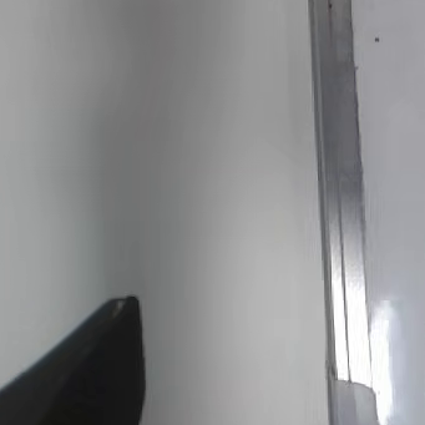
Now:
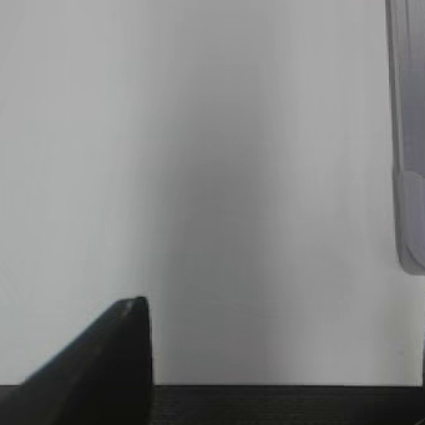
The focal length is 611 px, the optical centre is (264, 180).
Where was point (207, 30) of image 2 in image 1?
[125, 214]
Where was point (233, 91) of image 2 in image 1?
[157, 284]
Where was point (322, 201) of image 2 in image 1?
[253, 404]
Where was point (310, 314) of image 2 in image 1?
out of view
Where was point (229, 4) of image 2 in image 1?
[148, 184]
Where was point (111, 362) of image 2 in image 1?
on the gripper
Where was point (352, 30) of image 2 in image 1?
[282, 216]
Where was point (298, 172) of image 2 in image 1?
[228, 373]
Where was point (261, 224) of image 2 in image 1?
out of view
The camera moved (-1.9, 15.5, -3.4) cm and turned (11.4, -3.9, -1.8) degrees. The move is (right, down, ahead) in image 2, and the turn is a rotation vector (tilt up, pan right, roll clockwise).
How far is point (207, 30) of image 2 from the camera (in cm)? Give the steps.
In image 1: (125, 214)
Lens distortion: small
With the camera's turn undone = (125, 214) rotated by (-11.4, 3.9, 1.8) degrees = (162, 334)
Shift in y = 334 − 30 = 304 px
Pixels from centre = 334 − 180 = 154 px
Depth = (focal length × move down − pixels from centre × move ahead) ÷ shift = (611 × 15.5 − 154 × (-3.4)) ÷ 304 = (9470.5 − (-523.6)) ÷ 304 = 9994.1 ÷ 304 = 32.9 cm
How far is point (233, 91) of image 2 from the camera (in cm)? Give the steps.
In image 1: (157, 284)
Lens distortion: small
With the camera's turn undone = (157, 284) rotated by (-11.4, 3.9, 1.8) degrees = (190, 411)
Shift in y = 411 − 91 = 320 px
Pixels from centre = 411 − 180 = 231 px
Depth = (focal length × move down − pixels from centre × move ahead) ÷ shift = (611 × 15.5 − 231 × (-3.4)) ÷ 320 = (9470.5 − (-785.4)) ÷ 320 = 10255.9 ÷ 320 = 32.0 cm
